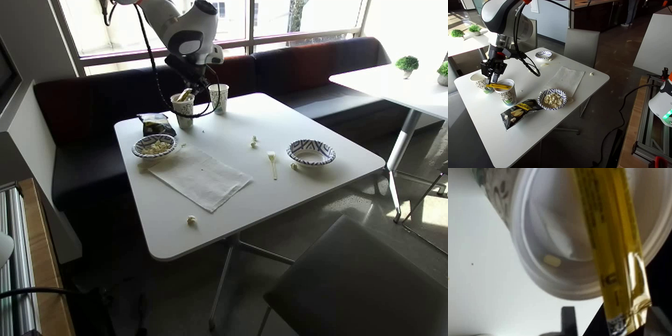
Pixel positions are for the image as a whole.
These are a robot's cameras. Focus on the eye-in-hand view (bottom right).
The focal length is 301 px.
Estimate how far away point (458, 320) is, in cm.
27.1
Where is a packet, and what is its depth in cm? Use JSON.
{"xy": [608, 226], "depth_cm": 13.9}
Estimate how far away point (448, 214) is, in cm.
21.8
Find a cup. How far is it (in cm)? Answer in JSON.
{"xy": [553, 277], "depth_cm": 14.3}
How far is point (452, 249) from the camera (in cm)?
23.4
